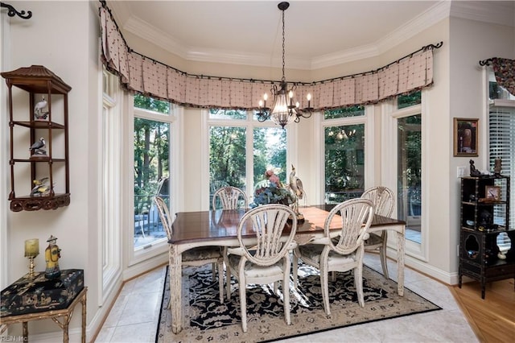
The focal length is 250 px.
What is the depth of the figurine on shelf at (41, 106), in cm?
179.4
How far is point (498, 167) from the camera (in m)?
2.777
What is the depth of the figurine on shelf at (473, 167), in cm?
280.3
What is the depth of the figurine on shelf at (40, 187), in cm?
177.7
